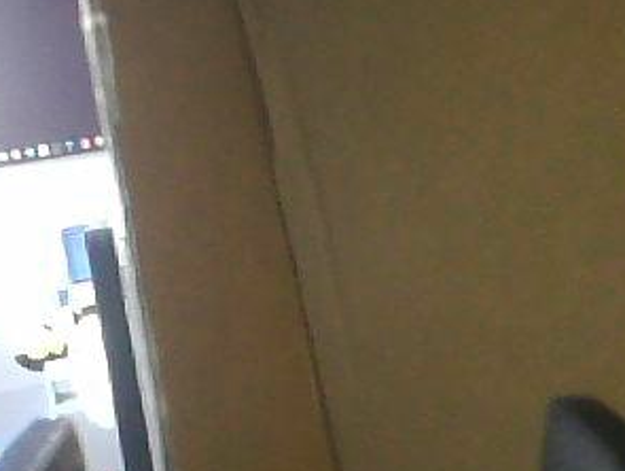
1. Tell me how far into the scene the point at (64,94) sits, measured from the camera. A rough figure will do.
483 cm
2. How far from the camera would you say the point at (68,143) is? A rough figure will do.
486 cm
3. What's the straight distance from the point at (556,421) over to the point at (64,94)? A rough figure will do.
491 cm
4. How far is the point at (18,242) from where the picture was taken? A rough figure will do.
476 cm
5. Am I right that the point at (132,450) is closer to the camera than the point at (56,20), or not?
yes
6. i need the depth for the point at (556,421)
A rough figure will do.
11 cm
